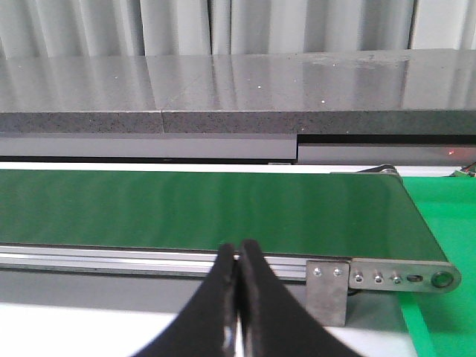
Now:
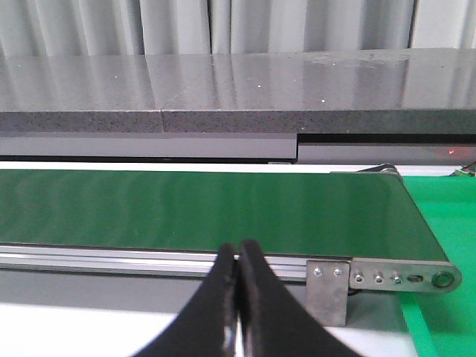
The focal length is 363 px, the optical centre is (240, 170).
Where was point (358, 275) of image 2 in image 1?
[357, 275]
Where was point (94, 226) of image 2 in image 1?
[94, 226]
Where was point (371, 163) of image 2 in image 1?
[371, 164]
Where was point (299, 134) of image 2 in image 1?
[299, 135]
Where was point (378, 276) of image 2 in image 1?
[377, 276]
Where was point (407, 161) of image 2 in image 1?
[407, 162]
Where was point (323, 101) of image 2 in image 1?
[322, 102]
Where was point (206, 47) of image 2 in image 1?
[206, 48]
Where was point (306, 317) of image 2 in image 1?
on the gripper
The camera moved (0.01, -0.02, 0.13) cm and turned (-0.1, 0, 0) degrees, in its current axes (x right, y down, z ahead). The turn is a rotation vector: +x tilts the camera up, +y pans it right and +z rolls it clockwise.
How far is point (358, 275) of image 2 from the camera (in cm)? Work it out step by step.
Same point in image 1: (357, 275)
Lens distortion: small
Corrected for the turn = (357, 275) rotated by (0.1, 0, 0) degrees = (357, 274)
Shift in x = 357 - 358 = -1 px, too small to triangulate
Depth by eye ~ 28.4 cm
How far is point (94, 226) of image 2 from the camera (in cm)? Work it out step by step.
Same point in image 1: (94, 226)
Lens distortion: small
Corrected for the turn = (94, 226) rotated by (0.1, 0, 0) degrees = (94, 225)
Shift in y = 225 - 226 = -1 px, too small to triangulate
Depth by eye ~ 34.9 cm
